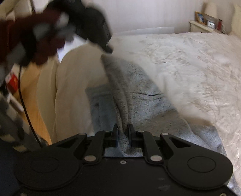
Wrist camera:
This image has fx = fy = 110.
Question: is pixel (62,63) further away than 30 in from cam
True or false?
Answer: false

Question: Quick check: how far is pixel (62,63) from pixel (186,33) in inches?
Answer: Straight line: 29.8 in.

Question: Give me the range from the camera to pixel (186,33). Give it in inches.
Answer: It's roughly 23.1 in from the lens.

